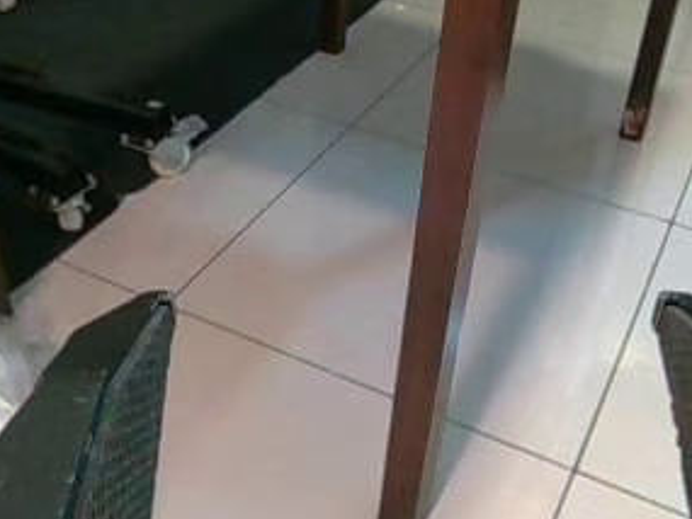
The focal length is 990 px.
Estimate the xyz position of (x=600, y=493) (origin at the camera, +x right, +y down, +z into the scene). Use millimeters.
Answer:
(264, 243, 1067)

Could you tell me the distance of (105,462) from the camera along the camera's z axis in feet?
0.275

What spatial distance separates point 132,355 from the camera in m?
0.100

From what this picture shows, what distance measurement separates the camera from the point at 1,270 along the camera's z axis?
1.157 meters

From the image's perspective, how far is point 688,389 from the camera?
105 mm

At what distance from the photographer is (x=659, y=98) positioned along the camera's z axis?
1727mm

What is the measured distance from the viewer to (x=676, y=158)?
5.178ft

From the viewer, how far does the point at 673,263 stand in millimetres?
1374

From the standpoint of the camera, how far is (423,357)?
2.780 feet

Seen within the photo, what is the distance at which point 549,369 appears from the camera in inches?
47.31

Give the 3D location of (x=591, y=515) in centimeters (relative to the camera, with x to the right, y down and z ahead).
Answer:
(24.9, 26.0, 104.5)

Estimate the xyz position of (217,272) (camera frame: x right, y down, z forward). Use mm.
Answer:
(-170, 16, 1299)
